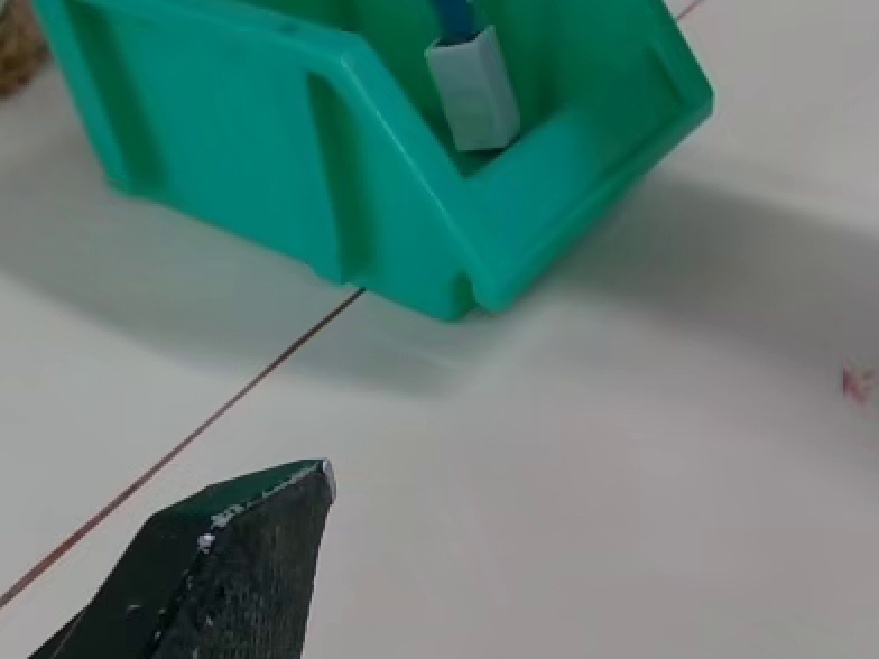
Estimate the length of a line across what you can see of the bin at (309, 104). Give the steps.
Real size ≈ 19.3 cm
Endpoints: (75, 104), (711, 104)
Apparent size = 711 - 75 = 636 px
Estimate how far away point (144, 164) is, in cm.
27.4
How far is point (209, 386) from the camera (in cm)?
23.9
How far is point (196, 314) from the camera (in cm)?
26.0
